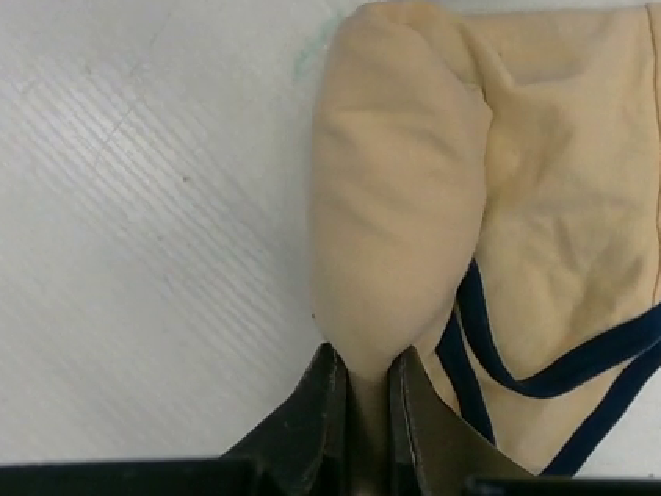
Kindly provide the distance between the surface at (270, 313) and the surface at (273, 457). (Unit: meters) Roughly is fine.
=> roughly 0.08m
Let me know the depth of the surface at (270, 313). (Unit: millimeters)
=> roughly 158mm
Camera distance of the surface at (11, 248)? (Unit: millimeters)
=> roughly 161mm
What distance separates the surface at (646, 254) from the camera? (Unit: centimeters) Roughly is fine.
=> roughly 13cm
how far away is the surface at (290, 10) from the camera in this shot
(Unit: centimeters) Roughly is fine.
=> roughly 15cm
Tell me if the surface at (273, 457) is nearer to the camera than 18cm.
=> yes
